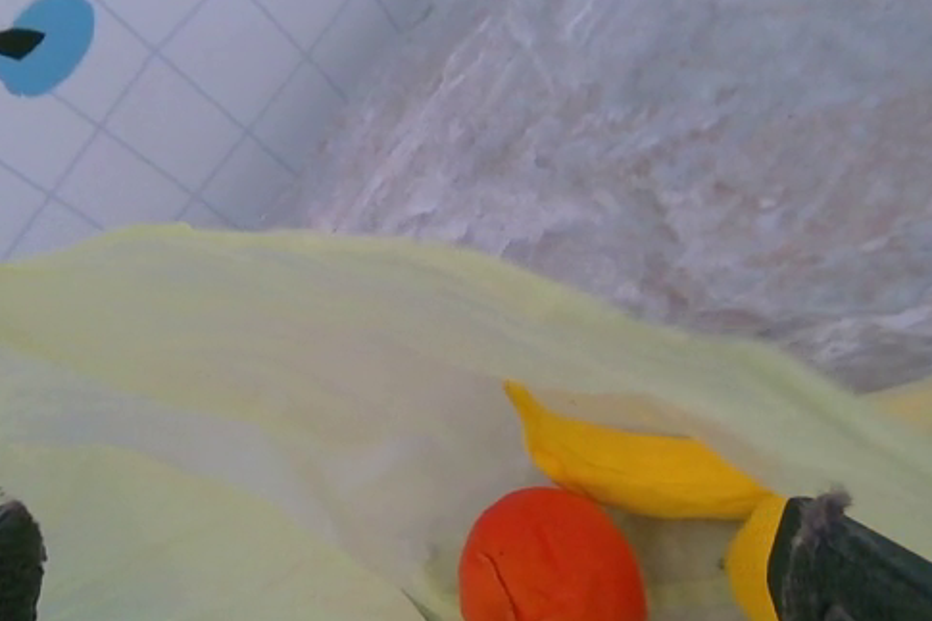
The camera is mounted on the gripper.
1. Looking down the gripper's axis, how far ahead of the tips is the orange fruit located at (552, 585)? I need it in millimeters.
~130 mm
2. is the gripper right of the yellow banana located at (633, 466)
No
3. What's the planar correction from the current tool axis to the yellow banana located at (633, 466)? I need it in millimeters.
Right: 97 mm, down: 137 mm
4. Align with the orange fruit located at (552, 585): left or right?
Right
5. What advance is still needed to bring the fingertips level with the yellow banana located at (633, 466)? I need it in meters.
~0.175 m
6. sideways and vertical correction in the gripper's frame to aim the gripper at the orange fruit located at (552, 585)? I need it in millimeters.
Right: 57 mm, down: 155 mm
